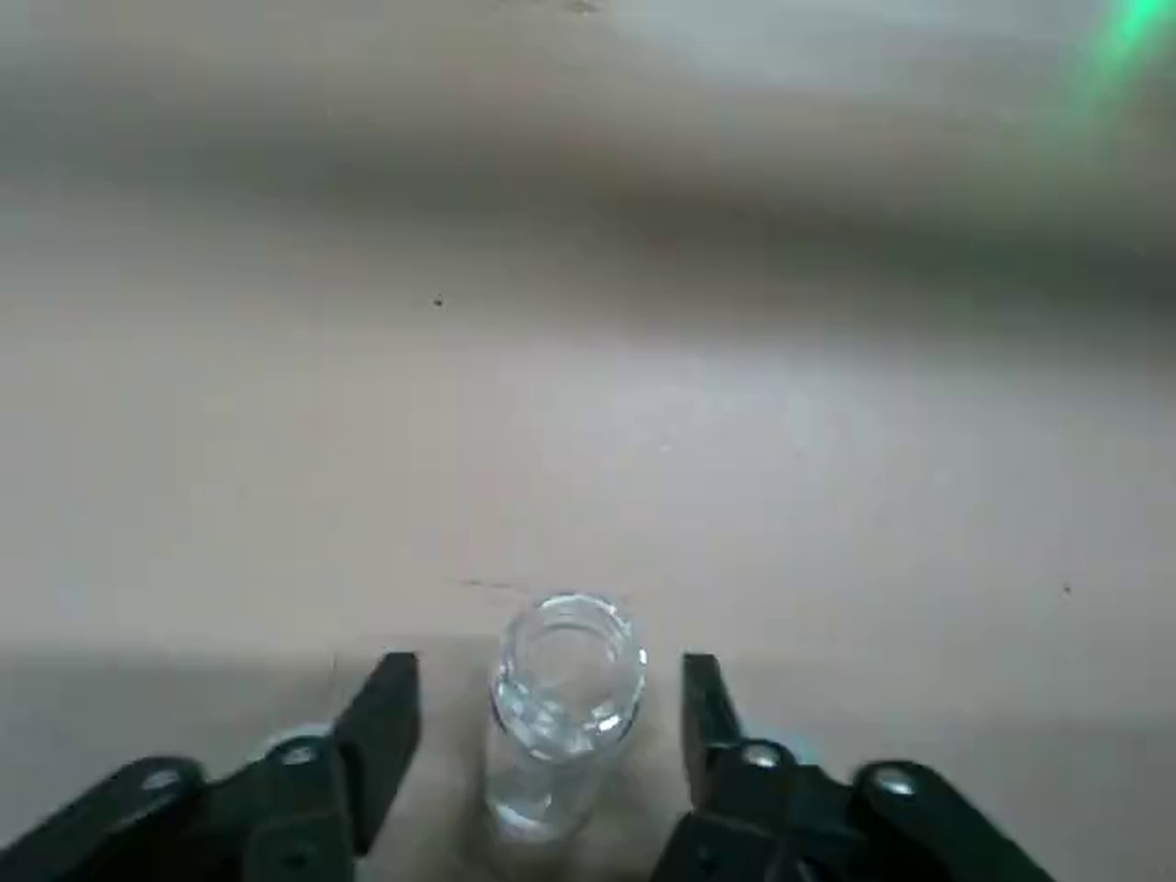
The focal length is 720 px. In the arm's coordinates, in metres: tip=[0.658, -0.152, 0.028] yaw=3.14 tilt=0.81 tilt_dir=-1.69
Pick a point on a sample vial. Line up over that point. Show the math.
Sample vial: pixel (570, 671)
Going straight down, the gripper lands at: (553, 682)
Error right in the image: about 0.003 m
Error up in the image: about -0.001 m
Image right, in the arm's axes = (cos(yaw), sin(yaw)) = (cos(3.14), sin(3.14)) = (-1.000, 0.002)
Image up, in the arm's axes = (-sin(yaw), cos(yaw)) = (-0.002, -1.000)
Move = error right * image right + error up * image up = 0.003 * (-1.000, 0.002) + (-0.001) * (-0.002, -1.000) = (-0.003, 0.001) m
New position = tip + move = (0.658, -0.152) + (-0.003, 0.001) = (0.655, -0.151) m
Distance to move = sqrt((-0.003)^2 + 0.001^2) = 0.003 m
Lined up before the move (within 0.02 m)? 0.003 < 0.02, so yes
